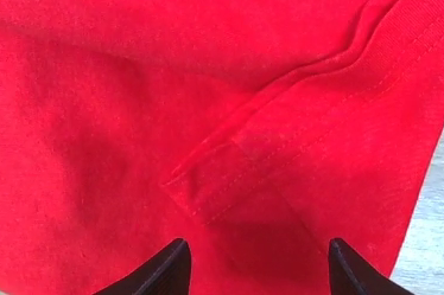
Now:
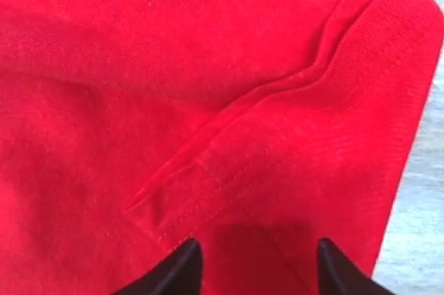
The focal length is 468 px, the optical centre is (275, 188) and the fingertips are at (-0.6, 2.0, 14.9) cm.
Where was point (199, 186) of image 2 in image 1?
[234, 164]
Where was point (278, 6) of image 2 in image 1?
out of view
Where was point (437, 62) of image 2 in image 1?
out of view
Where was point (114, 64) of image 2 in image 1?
[161, 42]
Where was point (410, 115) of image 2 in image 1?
[440, 103]
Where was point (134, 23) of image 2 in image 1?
[182, 3]
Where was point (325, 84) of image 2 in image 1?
[359, 69]
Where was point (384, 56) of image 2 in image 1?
[417, 43]
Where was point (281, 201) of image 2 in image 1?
[312, 183]
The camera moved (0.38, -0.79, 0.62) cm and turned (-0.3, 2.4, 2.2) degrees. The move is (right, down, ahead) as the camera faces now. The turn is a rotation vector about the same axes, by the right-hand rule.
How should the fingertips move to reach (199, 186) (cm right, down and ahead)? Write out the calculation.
Same point in image 1: (234, 164)
Lens distortion: small
Corrected for the turn = (234, 164) rotated by (0.3, -2.4, -2.2) degrees = (213, 163)
Parallax in y = 163 − 186 = -23 px
Pixels from centre = 163 − 188 = -25 px
Depth = (focal length × move down − pixels from centre × move ahead) ÷ parallax = (468 × (-0.79) − (-25) × 0.62) ÷ (-23) = (-369.72 − (-15.5)) ÷ (-23) = -354.22 ÷ (-23) = 15.4 cm
Right of the camera = (x − centre x) × depth ÷ focal length = (199 − 275) × 15.4 ÷ 468 = -2.5 cm
Down from the camera = (y − centre y) × depth ÷ focal length = (186 − 188) × 15.4 ÷ 468 = -0.1 cm
Offset = (right, down, depth) − fingertips = (-2.5, -0.1, 15.4) − (-0.6, 2.0, 14.9) = (-1.9, -2.1, 0.5) cm
If I closed now, would that point be between the fingertips? no
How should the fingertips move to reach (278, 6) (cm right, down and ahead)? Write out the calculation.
Same point in image 1: out of view, so can't triangulate
Depth ≈ 13.3 cm
Right of the camera = (x − centre x) × depth ÷ focal length = (278 − 275) × 13.3 ÷ 468 = 0.1 cm
Down from the camera = (y − centre y) × depth ÷ focal length = (6 − 188) × 13.3 ÷ 468 = -5.2 cm
Offset = (right, down, depth) − fingertips = (0.1, -5.2, 13.3) − (-0.6, 2.0, 14.9) = (0.7, -7.2, -1.6) cm
If I closed now, would that point be between the fingertips? no
